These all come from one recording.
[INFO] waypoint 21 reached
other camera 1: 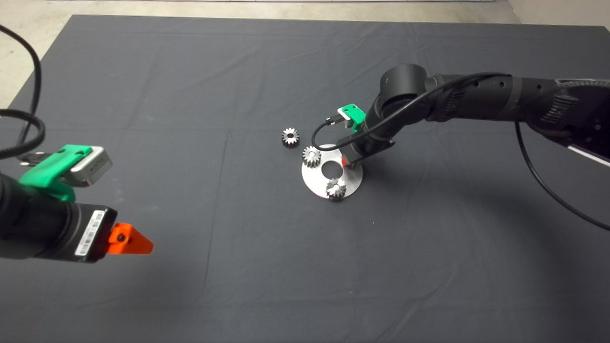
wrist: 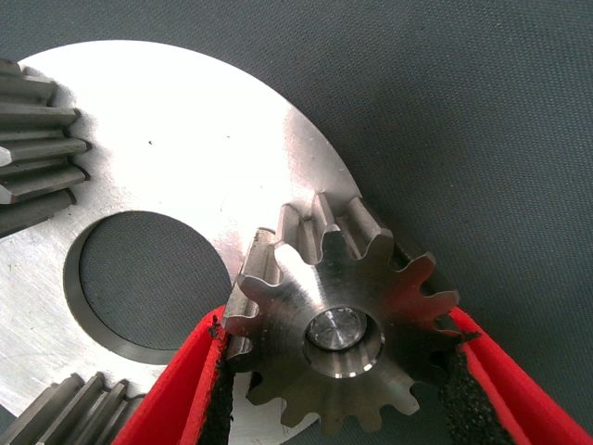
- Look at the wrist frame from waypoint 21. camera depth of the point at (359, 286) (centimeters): 6.9
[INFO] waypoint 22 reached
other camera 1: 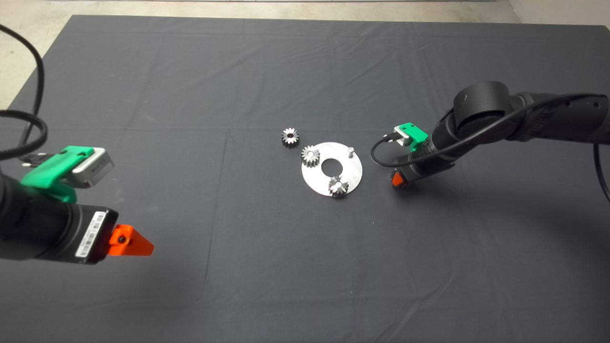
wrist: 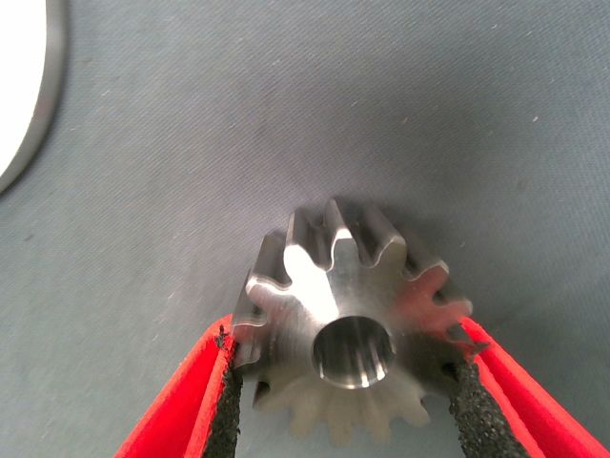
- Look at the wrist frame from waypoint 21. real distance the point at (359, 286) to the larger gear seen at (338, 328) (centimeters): 1.4
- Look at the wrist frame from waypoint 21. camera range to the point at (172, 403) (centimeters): 6.5
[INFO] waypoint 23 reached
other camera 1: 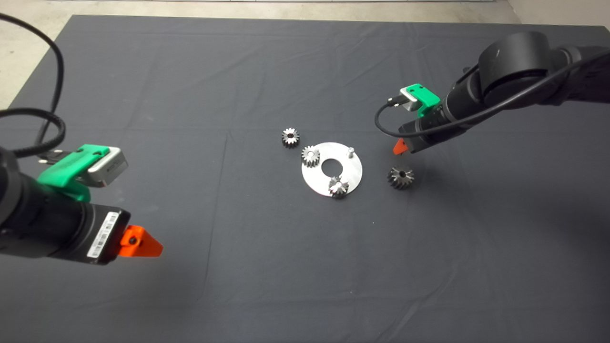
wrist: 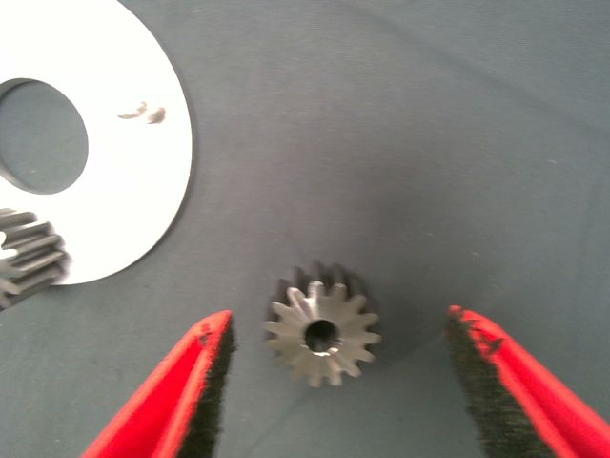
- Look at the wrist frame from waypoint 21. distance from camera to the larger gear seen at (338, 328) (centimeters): 7.7
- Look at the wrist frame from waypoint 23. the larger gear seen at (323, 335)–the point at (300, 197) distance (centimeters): 6.4
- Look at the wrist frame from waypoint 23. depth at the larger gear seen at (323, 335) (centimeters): 16.4
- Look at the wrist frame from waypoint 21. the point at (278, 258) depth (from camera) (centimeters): 7.0
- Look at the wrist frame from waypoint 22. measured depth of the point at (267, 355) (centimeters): 7.4
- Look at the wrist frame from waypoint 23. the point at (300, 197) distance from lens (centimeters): 17.5
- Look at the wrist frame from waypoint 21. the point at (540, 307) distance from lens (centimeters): 11.6
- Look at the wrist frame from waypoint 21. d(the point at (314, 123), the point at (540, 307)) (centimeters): 9.5
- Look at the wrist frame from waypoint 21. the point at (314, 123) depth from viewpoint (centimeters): 9.8
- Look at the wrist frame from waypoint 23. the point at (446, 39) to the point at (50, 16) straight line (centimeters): 17.1
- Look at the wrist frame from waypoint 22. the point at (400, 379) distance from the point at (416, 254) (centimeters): 2.6
